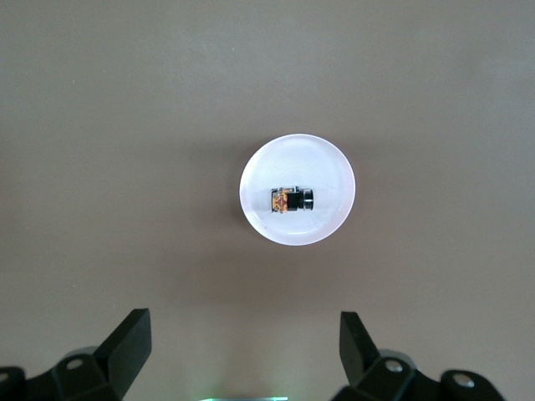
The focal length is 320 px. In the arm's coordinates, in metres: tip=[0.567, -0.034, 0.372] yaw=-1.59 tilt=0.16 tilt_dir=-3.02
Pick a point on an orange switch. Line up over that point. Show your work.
Orange switch: pixel (288, 201)
Spot straight below the gripper: (255, 175)
Offset right in the image ≈ 0.052 m
Offset up in the image ≈ -0.036 m
Image right, in the arm's axes = (cos(yaw), sin(yaw)) = (cos(-1.59), sin(-1.59)) = (-0.019, -1.000)
Image up, in the arm's axes = (-sin(yaw), cos(yaw)) = (1.000, -0.019)
Move = offset right * image right + offset up * image up = 0.052 * (-0.019, -1.000) + (-0.036) * (1.000, -0.019) = (-0.037, -0.051) m
New position = tip + move = (0.567, -0.034) + (-0.037, -0.051) = (0.530, -0.085) m
Length of the move = sqrt((-0.037)^2 + (-0.051)^2) = 0.063 m
Lined up already (within 0.02 m)? 0.063 >= 0.02, so no
